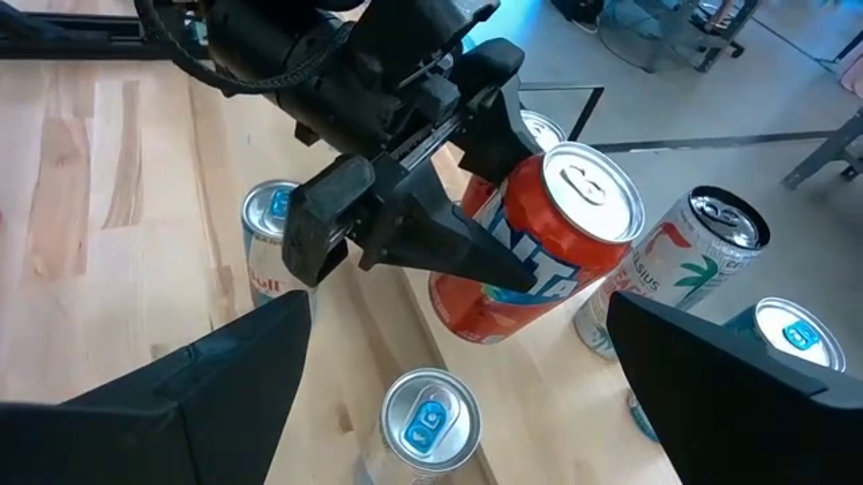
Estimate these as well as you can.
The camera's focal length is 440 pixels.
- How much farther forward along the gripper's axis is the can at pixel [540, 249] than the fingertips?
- Approximately 77 mm
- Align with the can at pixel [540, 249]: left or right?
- Right
